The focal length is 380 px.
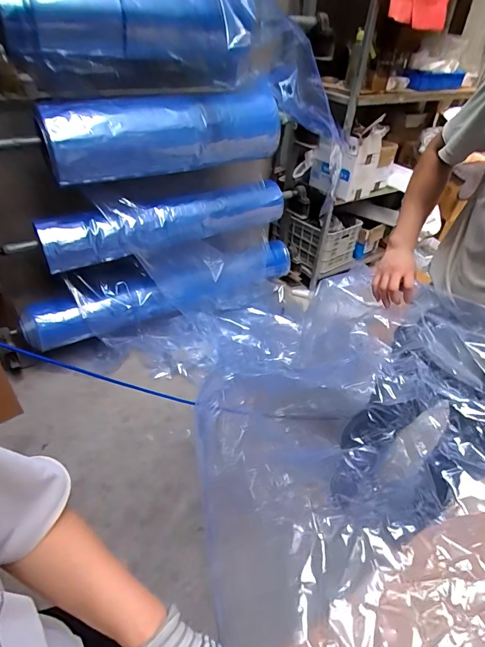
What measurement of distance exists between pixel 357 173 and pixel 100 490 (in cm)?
199.3

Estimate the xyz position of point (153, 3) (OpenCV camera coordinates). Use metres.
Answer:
(-0.293, -1.056, 1.250)

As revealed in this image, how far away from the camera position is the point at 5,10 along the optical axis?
3.747 ft

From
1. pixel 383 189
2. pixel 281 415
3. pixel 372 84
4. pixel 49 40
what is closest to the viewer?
pixel 281 415

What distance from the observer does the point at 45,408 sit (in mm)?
1754

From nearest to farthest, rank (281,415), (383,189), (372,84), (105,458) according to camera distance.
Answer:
1. (281,415)
2. (105,458)
3. (372,84)
4. (383,189)

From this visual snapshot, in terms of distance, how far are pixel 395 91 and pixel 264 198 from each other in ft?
3.11

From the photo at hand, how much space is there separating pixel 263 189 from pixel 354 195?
1.918ft

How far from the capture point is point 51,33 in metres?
1.18

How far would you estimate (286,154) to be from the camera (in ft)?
7.29

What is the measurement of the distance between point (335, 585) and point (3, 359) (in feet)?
5.70

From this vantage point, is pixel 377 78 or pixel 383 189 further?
pixel 383 189

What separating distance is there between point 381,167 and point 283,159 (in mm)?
607

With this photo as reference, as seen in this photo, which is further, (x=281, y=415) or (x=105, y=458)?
(x=105, y=458)

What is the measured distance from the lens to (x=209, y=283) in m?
2.08

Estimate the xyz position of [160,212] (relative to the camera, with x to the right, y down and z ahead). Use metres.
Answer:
(-0.371, -0.501, 1.710)

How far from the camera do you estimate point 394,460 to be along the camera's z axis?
0.63 metres

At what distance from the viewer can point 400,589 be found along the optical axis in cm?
44.4

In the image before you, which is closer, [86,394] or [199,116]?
[199,116]

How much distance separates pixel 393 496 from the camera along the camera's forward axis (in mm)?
559

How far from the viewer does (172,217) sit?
5.644 feet

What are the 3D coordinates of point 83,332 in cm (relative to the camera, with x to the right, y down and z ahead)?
(-77.5, 4.2, 184.7)

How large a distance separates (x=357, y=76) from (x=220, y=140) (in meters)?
0.85
